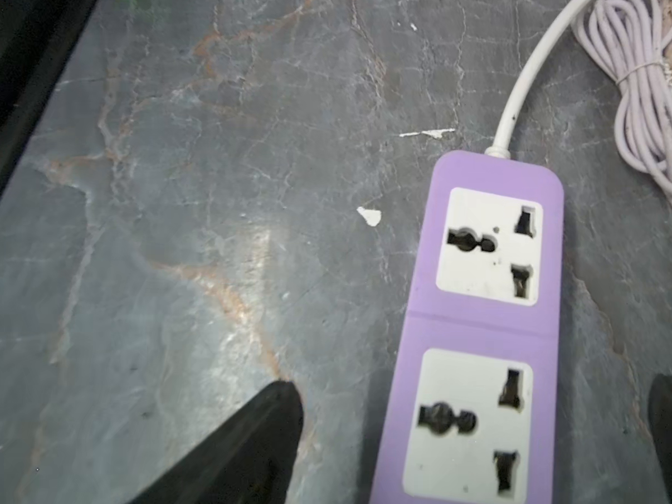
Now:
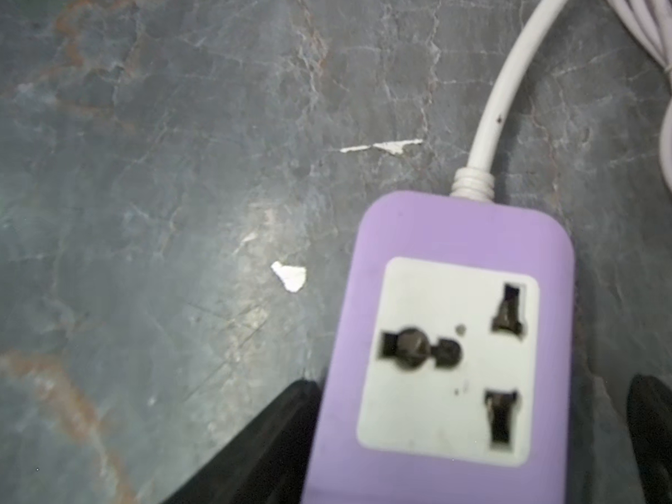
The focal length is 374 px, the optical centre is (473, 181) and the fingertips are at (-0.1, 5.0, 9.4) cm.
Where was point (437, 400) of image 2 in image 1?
[482, 267]
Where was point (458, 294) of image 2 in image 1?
[494, 211]
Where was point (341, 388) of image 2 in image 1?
[425, 257]
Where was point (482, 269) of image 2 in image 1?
[508, 197]
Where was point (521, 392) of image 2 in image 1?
[533, 266]
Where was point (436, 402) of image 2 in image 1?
[482, 268]
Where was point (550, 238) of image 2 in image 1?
[549, 181]
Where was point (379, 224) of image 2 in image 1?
[444, 168]
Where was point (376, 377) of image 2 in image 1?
[446, 252]
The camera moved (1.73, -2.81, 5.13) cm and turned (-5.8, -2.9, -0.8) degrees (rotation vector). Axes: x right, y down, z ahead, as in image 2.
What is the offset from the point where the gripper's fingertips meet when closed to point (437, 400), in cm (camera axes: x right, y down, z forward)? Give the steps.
Match in image 1: (482, 267)
Lens distortion: small
Corrected for the turn = (482, 267) rotated by (5.8, 2.9, 0.8) degrees = (500, 228)
Parallax in y = 228 - 400 = -172 px
Pixels from centre = 228 - 181 = 47 px
Depth = (focal length · move down - pixels from centre · move ahead) / parallax = (374 · (-2.81) - 47 · 5.13) / (-172) = (-1050.94 - 241.11) / (-172) = -1292.05 / (-172) = 7.5 cm
Right of the camera ≈ -0.7 cm
Down from the camera ≈ 4.1 cm
From the fingertips = (right, down, depth) - fingertips = (-0.7, 4.1, 7.5) - (-0.1, 5.0, 9.4) = (-0.6, -0.9, -1.9) cm
If I closed now, would that point be between the fingertips? maybe
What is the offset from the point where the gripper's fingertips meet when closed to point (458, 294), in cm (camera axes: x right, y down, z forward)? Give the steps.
Match in image 1: (494, 211)
Lens distortion: small
Corrected for the turn = (494, 211) rotated by (5.8, 2.9, 0.8) degrees = (513, 174)
Parallax in y = 174 - 294 = -120 px
Pixels from centre = 174 - 181 = -7 px
Depth = (focal length · move down - pixels from centre · move ahead) / parallax = (374 · (-2.81) - (-7) · 5.13) / (-120) = (-1050.94 - (-35.91)) / (-120) = -1015.03 / (-120) = 8.5 cm
Right of the camera ≈ -0.3 cm
Down from the camera ≈ 2.4 cm
From the fingertips = (right, down, depth) - fingertips = (-0.3, 2.4, 8.5) - (-0.1, 5.0, 9.4) = (-0.2, -2.6, -0.9) cm
If I closed now, would that point be between the fingertips? no
